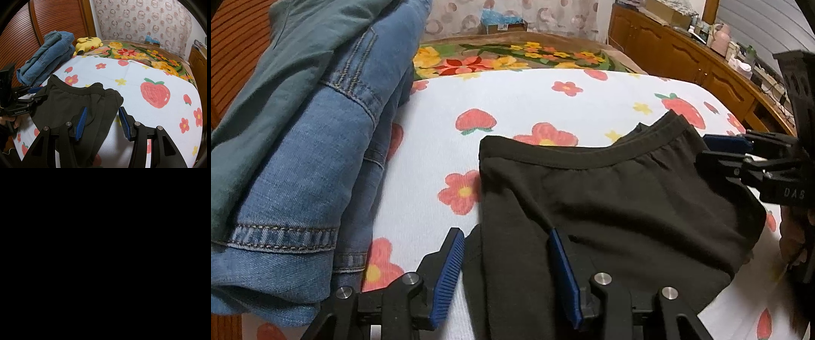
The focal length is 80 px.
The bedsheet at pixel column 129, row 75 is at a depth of 21.5 centimeters.
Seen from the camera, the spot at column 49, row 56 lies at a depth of 23.9 centimeters.
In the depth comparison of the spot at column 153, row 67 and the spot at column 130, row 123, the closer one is the spot at column 130, row 123.
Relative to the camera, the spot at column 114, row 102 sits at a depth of 14.6 centimeters.
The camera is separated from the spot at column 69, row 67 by 29.4 centimeters.
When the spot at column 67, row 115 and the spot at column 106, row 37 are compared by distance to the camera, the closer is the spot at column 67, row 115.
